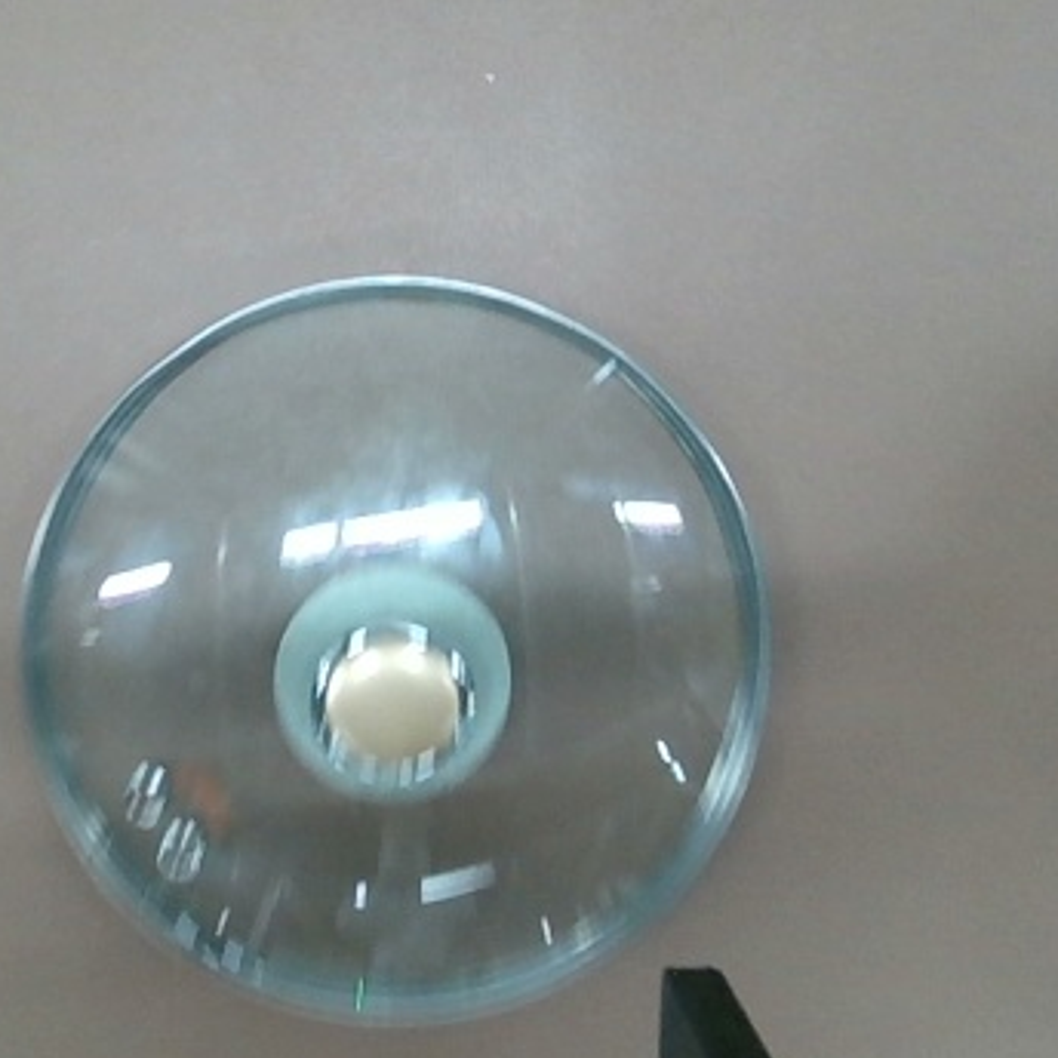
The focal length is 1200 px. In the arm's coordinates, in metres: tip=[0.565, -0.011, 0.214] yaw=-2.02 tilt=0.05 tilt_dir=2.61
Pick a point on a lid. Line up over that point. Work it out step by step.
Lid: at (395, 687)
Spot straight below the gripper: (353, 686)
Error right in the picture ≈ 0.012 m
Error up in the picture ≈ -0.001 m
Picture right, in the arm's axes = (cos(yaw), sin(yaw)) = (cos(-2.02), sin(-2.02)) = (-0.434, -0.901)
Picture up, in the arm's axes = (-sin(yaw), cos(yaw)) = (0.901, -0.434)
Move = error right × picture right + error up × picture up = 0.012 × (-0.434, -0.901) + (-0.001) × (0.901, -0.434) = (-0.006, -0.010) m
Goal = tip + move = (0.565, -0.011) + (-0.006, -0.010) = (0.559, -0.021) m
Distance to move = √((-0.006)² + (-0.010)²) = 0.012 m
Lined up before the move (within 0.02 m)? 0.012 < 0.02, so yes
